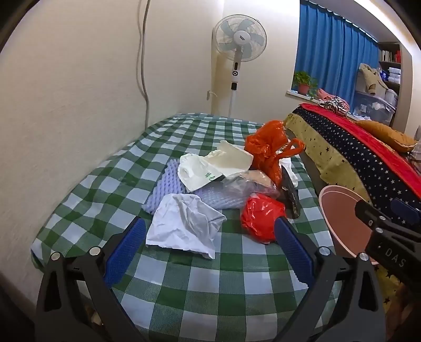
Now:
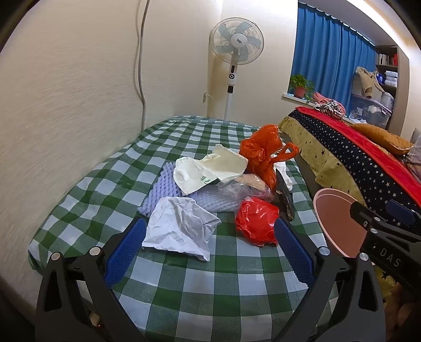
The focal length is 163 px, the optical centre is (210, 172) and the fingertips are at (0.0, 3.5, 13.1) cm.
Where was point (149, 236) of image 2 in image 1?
[153, 234]
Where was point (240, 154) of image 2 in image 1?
[245, 150]
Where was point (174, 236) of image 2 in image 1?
[179, 234]
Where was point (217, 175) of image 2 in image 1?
[223, 172]
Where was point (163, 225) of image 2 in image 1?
[167, 223]
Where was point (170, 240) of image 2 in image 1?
[175, 238]
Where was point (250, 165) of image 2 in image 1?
[255, 161]
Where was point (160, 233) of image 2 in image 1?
[164, 231]
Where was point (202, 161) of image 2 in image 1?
[207, 157]
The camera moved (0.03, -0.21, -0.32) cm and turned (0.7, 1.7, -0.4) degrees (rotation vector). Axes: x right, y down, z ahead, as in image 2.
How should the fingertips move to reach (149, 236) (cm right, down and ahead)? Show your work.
Match in image 1: (153, 234)
Lens distortion: too large to triangulate
Depth by eye ≈ 16.9 cm
Right of the camera ≈ -7.0 cm
Down from the camera ≈ 7.5 cm
Offset = (right, down, depth) - fingertips = (-7.0, 7.5, 16.9) - (0.0, 3.5, 13.1) = (-7.0, 4.0, 3.8) cm
Between the fingers? no
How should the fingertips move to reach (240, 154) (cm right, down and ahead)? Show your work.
Match in image 1: (245, 150)
Lens distortion: small
Corrected for the turn = (245, 150) rotated by (-0.7, -1.7, 0.4) degrees = (240, 152)
Shift in y = 152 - 154 = -2 px, too small to triangulate
Depth by eye ≈ 30.8 cm
Right of the camera = (x - centre x) × depth / focal length = (240 - 210) × 30.8 / 163 = 5.7 cm
Down from the camera = (y - centre y) × depth / focal length = (154 - 172) × 30.8 / 163 = -3.4 cm
Offset = (right, down, depth) - fingertips = (5.7, -3.4, 30.8) - (0.0, 3.5, 13.1) = (5.7, -6.9, 17.7) cm
Between the fingers? no
